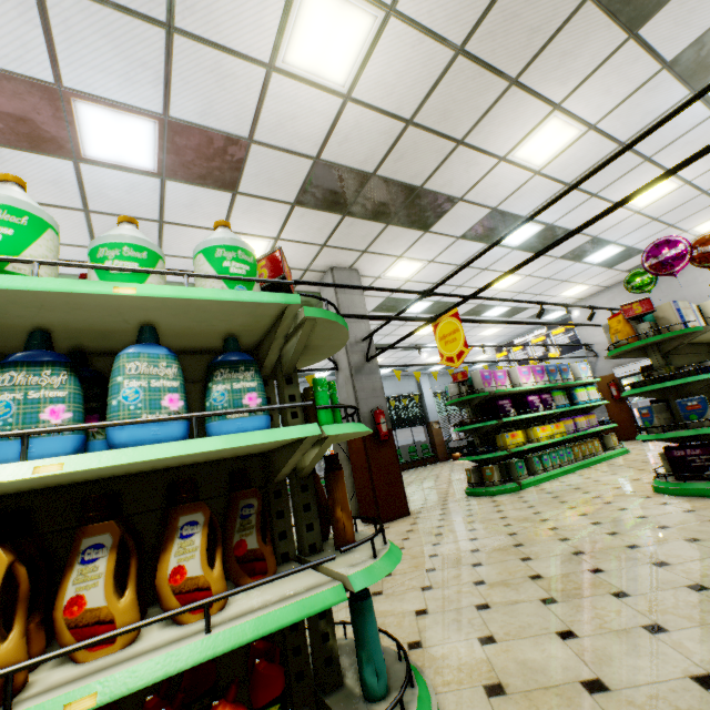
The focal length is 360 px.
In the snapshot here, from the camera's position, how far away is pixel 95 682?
3.10ft

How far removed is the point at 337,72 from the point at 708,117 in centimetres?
573

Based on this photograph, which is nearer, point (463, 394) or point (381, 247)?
point (381, 247)

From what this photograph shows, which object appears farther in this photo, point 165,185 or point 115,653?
point 165,185

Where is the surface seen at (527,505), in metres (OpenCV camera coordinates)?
(2.61, 2.28, 5.38)

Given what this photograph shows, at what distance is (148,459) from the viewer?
1139 millimetres

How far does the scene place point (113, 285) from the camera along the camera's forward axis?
49.6 inches

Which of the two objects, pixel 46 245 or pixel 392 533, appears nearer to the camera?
pixel 46 245

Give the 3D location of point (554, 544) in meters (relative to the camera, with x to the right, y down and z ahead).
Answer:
(1.97, 1.87, 3.51)

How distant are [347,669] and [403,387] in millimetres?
18359

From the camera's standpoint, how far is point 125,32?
10.1 feet

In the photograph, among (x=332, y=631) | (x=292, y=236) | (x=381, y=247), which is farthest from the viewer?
(x=381, y=247)

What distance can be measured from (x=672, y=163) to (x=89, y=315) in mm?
8799

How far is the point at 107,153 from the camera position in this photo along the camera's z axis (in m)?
4.09

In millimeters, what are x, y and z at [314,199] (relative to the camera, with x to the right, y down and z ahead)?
(-618, -2379, 5418)

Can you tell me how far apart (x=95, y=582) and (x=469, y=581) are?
2856mm

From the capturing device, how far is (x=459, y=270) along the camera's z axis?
4.88m

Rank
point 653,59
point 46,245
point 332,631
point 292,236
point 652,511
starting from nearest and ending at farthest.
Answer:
point 46,245 → point 332,631 → point 652,511 → point 653,59 → point 292,236

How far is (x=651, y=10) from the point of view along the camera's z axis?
12.1 feet

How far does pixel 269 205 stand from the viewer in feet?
17.6

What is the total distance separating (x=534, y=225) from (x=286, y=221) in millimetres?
5089

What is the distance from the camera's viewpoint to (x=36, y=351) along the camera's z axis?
1.28 metres

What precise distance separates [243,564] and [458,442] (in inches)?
825
